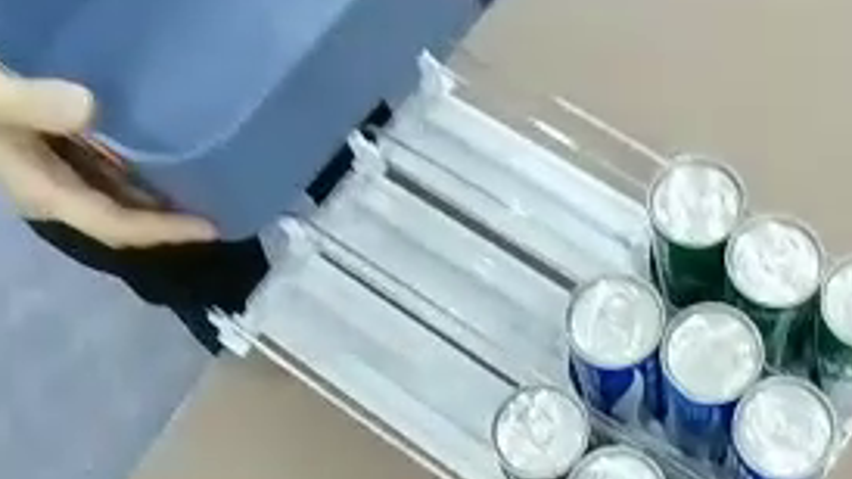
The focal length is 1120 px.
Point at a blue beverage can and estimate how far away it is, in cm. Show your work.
Location: (710, 356)
Opposite edges: (661, 359), (740, 395)
Size in pixels = sqrt((740 - 661)^2 + (395 - 359)^2) = 87 px
Actual size ≈ 4.3 cm
Depth = focal length * actual size / size in pixels = 1120 * 4.3 / 87 = 55.4 cm
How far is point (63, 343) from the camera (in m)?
1.734
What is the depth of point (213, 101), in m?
0.556
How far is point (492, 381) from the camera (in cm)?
70.4
